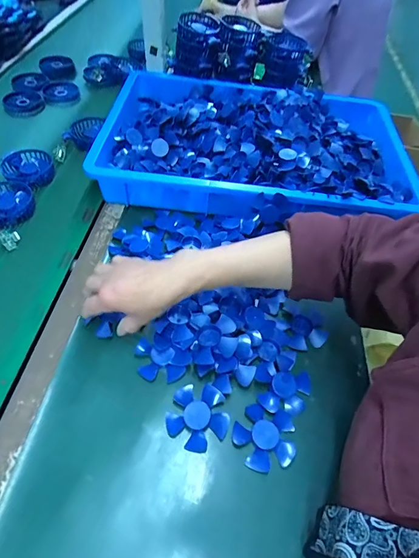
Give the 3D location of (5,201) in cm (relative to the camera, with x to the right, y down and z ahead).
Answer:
(-35.4, -13.5, 60.1)

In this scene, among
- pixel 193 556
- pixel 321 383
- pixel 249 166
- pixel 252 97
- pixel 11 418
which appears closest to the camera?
pixel 193 556

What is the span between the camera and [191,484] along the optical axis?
0.37 meters

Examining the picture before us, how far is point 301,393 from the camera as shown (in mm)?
434

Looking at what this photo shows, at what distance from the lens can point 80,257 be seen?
0.56 metres

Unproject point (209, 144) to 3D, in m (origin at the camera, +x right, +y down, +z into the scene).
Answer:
(0.001, -0.269, 0.687)

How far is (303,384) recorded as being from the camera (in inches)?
17.21

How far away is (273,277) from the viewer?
0.40 meters

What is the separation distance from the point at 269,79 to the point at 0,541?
952mm

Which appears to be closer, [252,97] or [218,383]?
[218,383]

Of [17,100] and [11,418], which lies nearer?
[11,418]

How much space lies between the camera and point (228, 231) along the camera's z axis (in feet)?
1.81

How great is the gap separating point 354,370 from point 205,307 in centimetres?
22.0

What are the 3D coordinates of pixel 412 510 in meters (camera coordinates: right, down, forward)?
(0.135, 0.155, 0.230)

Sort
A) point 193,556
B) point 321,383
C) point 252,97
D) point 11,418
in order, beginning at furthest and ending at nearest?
point 252,97
point 321,383
point 11,418
point 193,556

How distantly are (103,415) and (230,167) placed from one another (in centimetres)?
44.3

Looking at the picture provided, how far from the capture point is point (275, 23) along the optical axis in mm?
1299

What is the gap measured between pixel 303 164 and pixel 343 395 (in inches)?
15.14

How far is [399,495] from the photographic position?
0.24m

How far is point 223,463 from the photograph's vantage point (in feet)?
1.27

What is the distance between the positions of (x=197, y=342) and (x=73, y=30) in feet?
3.48

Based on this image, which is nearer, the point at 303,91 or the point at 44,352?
the point at 44,352

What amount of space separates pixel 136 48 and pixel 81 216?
699 mm
